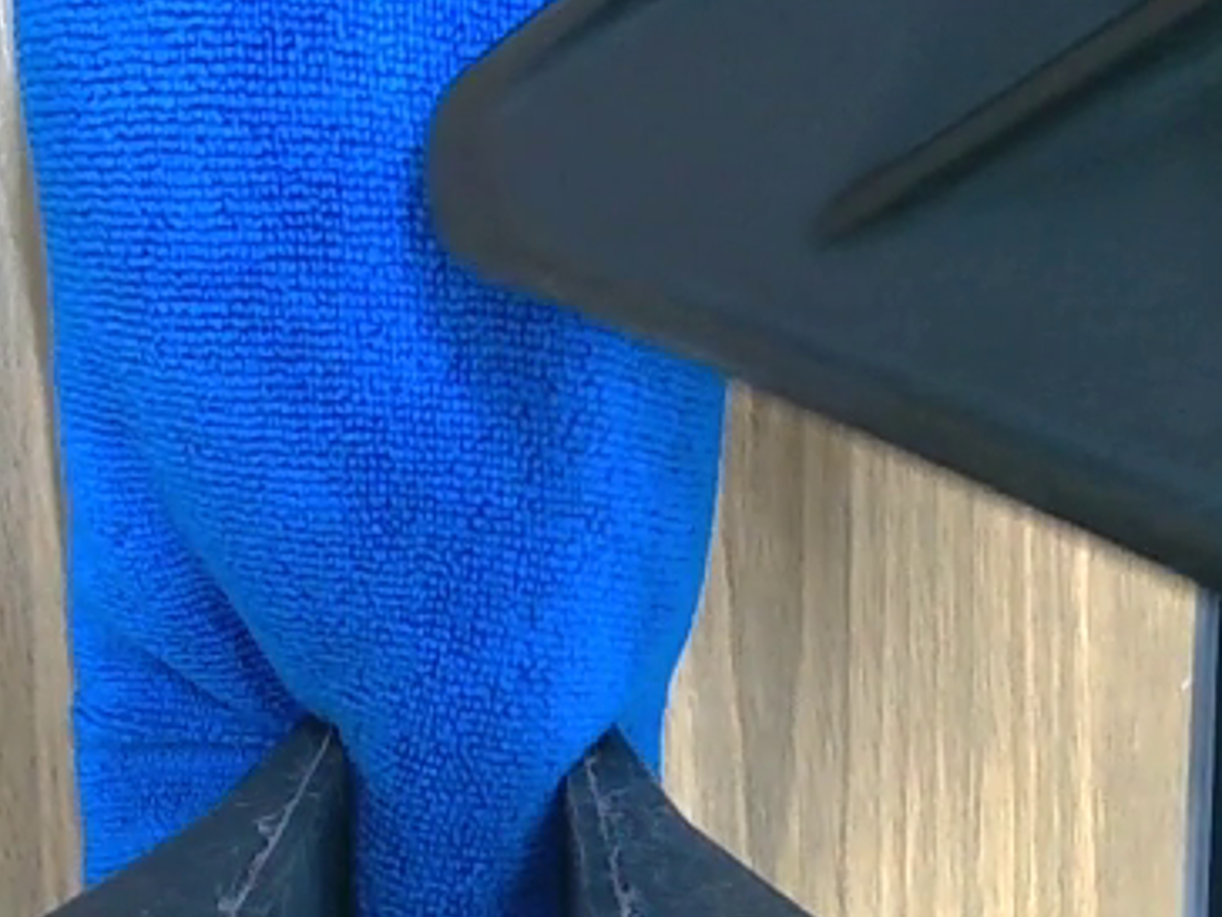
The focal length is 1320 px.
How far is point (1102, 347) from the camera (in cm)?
7.0
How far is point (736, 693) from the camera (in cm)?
20.8
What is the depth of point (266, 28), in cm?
10.6
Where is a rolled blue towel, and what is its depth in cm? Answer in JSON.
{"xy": [354, 374], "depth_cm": 11.2}
